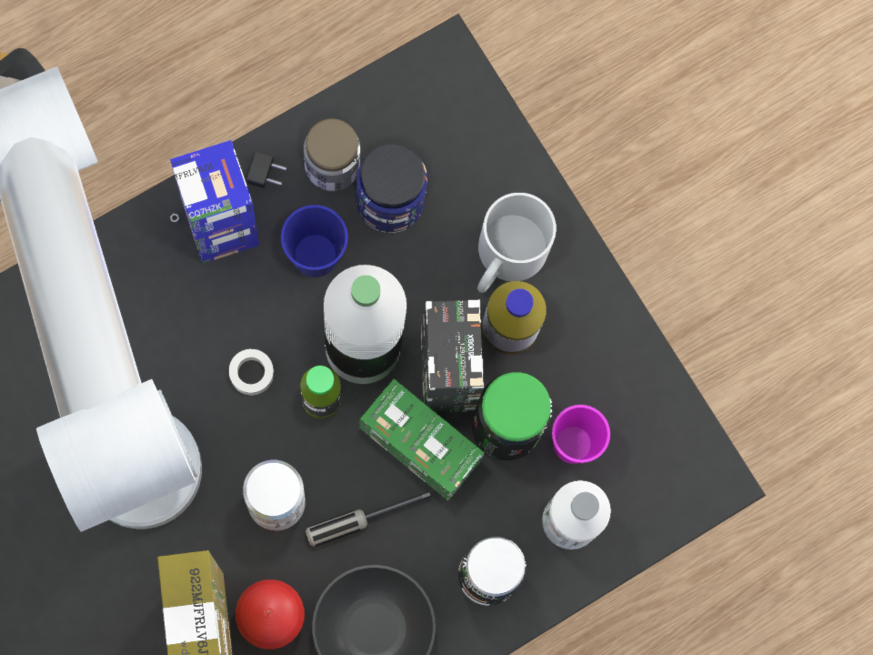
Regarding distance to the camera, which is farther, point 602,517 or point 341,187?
point 341,187

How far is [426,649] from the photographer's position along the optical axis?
2.36 metres

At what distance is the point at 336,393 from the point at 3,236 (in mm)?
1173

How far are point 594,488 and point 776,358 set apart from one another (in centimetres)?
110.9

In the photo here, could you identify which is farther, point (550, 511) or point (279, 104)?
point (279, 104)

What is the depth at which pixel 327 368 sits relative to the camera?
2319 millimetres

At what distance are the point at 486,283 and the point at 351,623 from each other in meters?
0.42

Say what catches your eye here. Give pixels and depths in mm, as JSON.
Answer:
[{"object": "screwdriver", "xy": [352, 521], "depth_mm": 2399}]

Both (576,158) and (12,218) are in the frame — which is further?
(576,158)

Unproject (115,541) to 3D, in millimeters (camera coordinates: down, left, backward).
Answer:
(245, 367, -2405)

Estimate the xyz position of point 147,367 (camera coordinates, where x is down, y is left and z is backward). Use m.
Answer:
(0.046, 0.336, -2.447)

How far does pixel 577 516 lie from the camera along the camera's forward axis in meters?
2.28

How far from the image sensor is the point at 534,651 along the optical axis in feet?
10.68

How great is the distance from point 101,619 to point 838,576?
1362 millimetres

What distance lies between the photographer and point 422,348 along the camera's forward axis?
7.978 ft

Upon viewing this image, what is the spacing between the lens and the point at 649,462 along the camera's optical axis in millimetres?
2451

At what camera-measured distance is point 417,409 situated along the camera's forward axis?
2.38 m

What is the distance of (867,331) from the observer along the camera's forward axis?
133.02 inches
